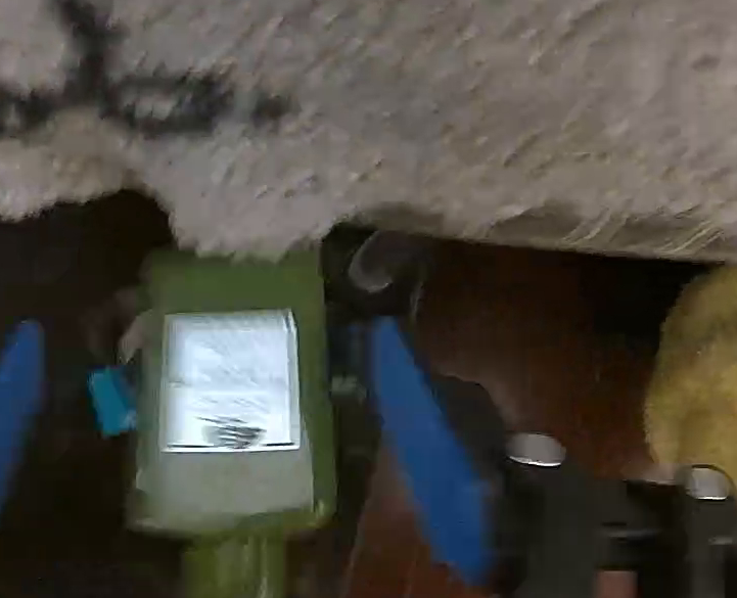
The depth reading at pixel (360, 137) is 118 mm.
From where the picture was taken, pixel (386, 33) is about 91 mm away.
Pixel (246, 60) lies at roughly 101 mm from the camera.
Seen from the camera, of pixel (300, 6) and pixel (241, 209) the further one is pixel (241, 209).
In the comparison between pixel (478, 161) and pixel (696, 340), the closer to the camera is pixel (478, 161).
